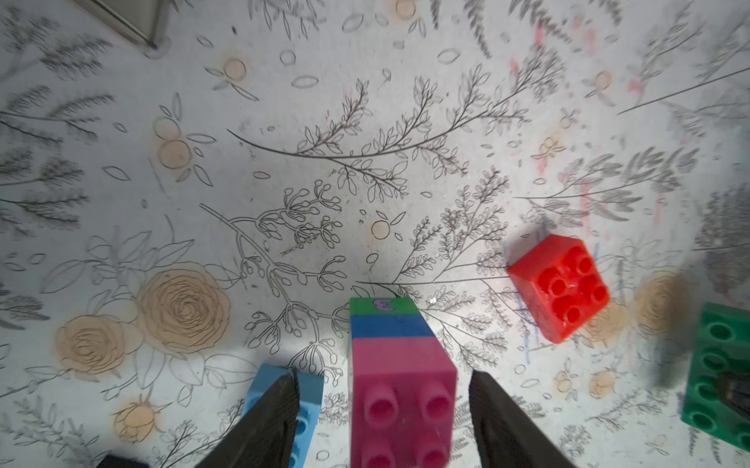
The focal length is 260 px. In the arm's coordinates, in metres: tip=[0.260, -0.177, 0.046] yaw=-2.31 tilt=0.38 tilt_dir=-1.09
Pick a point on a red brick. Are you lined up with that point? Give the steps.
Red brick: pixel (558, 285)
Where the gripper would land: (379, 384)
Error right in the image ≈ 0.087 m
Error up in the image ≈ 0.024 m
Image right, in the arm's axes = (cos(yaw), sin(yaw)) = (cos(-2.31), sin(-2.31)) = (-0.674, -0.739)
Image up, in the arm's axes = (-sin(yaw), cos(yaw)) = (0.739, -0.674)
Move = error right * image right + error up * image up = 0.087 * (-0.674, -0.739) + 0.024 * (0.739, -0.674) = (-0.041, -0.080) m
New position = tip + move = (0.260, -0.177) + (-0.041, -0.080) = (0.219, -0.257) m
Length of the move = sqrt((-0.041)^2 + (-0.080)^2) = 0.090 m
Lined up (within 0.02 m)? 0.090 >= 0.02, so no
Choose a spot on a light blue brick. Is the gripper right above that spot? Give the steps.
Light blue brick: pixel (309, 390)
Where the gripper would land: (379, 384)
Error right in the image ≈ -0.028 m
Error up in the image ≈ -0.020 m
Image right, in the arm's axes = (cos(yaw), sin(yaw)) = (cos(-2.31), sin(-2.31)) = (-0.674, -0.739)
Image up, in the arm's axes = (-sin(yaw), cos(yaw)) = (0.739, -0.674)
Move = error right * image right + error up * image up = -0.028 * (-0.674, -0.739) + (-0.020) * (0.739, -0.674) = (0.004, 0.034) m
New position = tip + move = (0.260, -0.177) + (0.004, 0.034) = (0.264, -0.143) m
Length of the move = sqrt(0.004^2 + 0.034^2) = 0.034 m
Lined up (within 0.02 m)? 0.034 >= 0.02, so no
